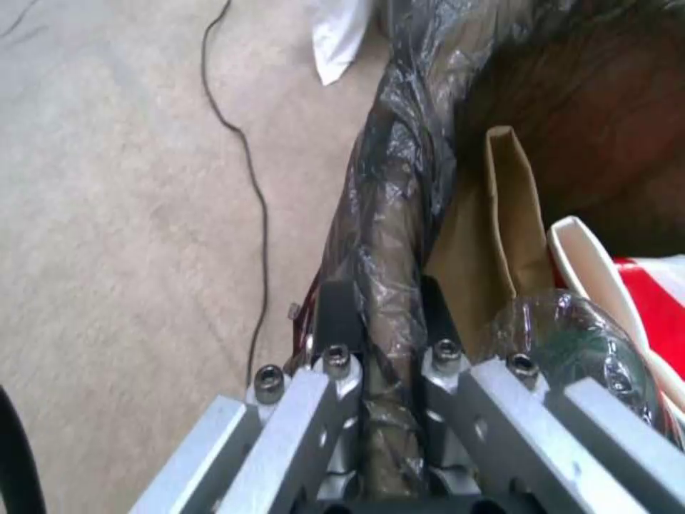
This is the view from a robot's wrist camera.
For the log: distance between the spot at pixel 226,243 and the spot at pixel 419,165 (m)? 0.558 metres
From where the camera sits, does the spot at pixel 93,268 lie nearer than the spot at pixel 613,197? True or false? false
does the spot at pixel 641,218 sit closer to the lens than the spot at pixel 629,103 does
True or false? false
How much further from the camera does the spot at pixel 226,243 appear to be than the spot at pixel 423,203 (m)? 0.505 metres
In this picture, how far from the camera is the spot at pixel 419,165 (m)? 0.134 metres
